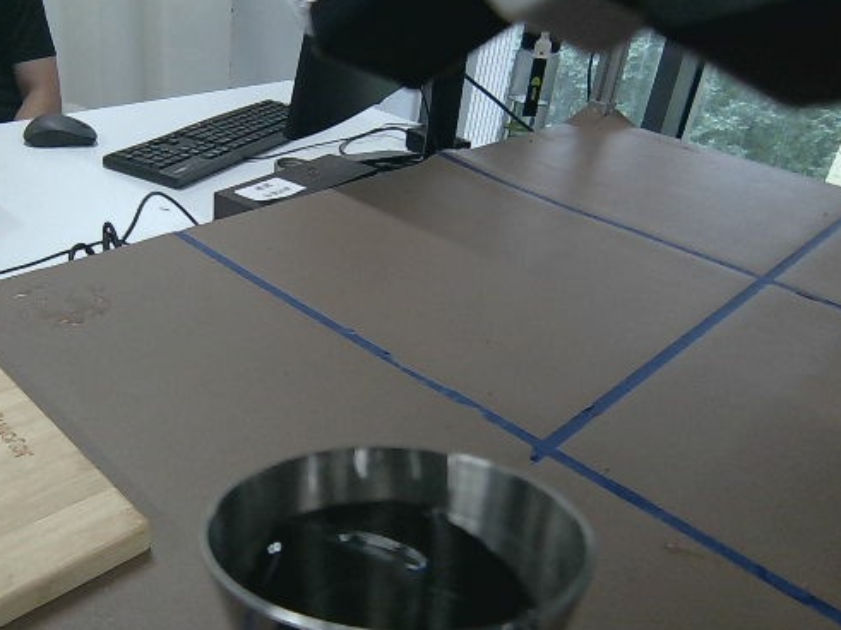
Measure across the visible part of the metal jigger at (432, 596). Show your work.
Physical span ≈ 4.2 cm
Edges: (225, 596), (581, 596)
Apparent span = 581 − 225 = 356 px
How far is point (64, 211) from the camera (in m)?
1.011
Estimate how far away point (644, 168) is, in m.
1.030
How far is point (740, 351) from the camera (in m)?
0.634
